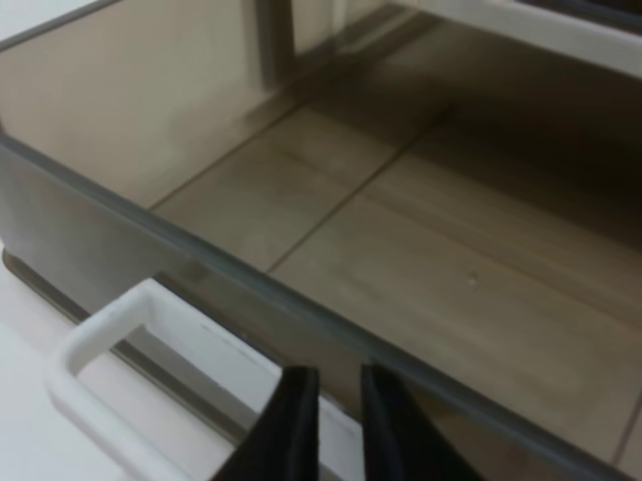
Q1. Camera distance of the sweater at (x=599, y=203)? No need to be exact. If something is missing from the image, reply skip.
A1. skip

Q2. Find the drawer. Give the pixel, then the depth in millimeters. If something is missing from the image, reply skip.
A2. (x=401, y=252), 249 millimetres

